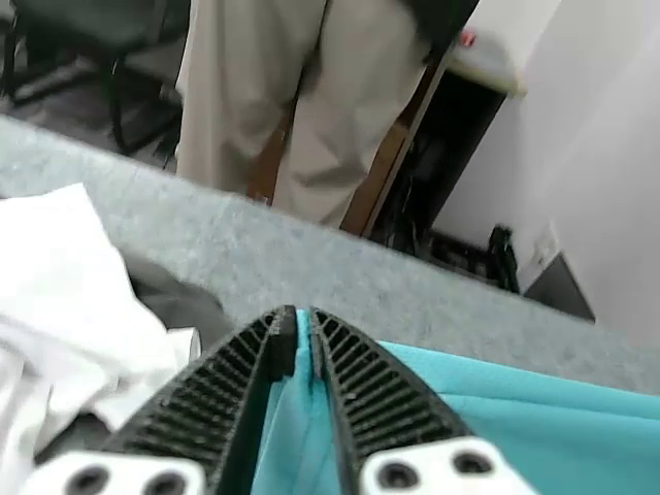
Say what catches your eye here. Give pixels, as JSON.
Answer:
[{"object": "white garment", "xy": [62, 299]}]

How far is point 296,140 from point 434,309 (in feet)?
1.56

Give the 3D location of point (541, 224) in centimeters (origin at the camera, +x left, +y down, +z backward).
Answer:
(-61.9, -4.5, -130.0)

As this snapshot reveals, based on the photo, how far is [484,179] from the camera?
1.53 m

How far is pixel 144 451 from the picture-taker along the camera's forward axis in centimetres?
7.9

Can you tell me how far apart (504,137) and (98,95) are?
149.7 centimetres

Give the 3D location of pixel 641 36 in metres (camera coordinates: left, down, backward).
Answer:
(-0.717, -0.452, -1.031)

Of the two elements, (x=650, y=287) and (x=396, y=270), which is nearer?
(x=396, y=270)

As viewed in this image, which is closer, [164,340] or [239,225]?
[164,340]

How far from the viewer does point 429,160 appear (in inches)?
59.39

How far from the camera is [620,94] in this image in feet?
3.54

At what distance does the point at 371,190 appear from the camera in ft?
3.84

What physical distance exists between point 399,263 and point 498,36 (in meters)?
1.19

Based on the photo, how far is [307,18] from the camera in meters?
0.67

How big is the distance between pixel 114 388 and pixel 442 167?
136.5cm

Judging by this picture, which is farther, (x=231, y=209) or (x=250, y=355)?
(x=231, y=209)

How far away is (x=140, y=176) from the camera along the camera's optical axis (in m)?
0.48

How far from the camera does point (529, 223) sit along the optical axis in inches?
53.32
